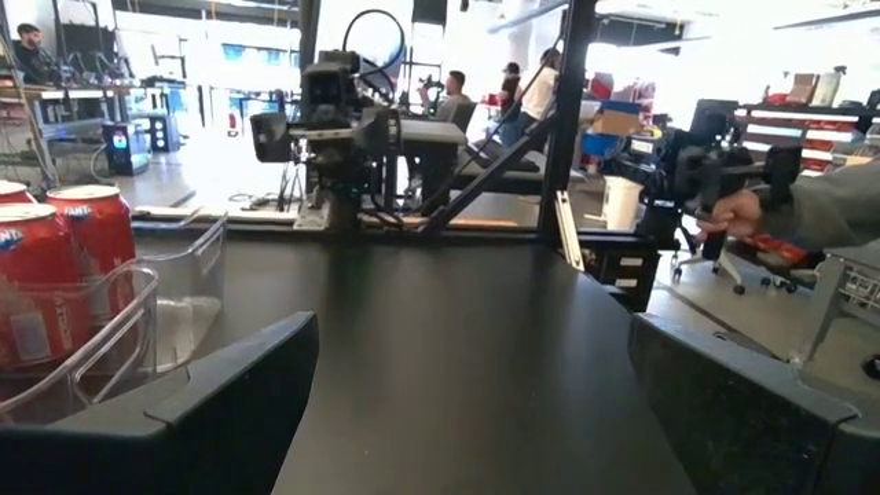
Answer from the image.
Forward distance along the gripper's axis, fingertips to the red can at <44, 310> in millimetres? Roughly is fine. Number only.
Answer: 188
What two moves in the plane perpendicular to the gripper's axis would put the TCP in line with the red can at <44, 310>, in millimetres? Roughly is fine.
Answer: left: 300, then down: 93
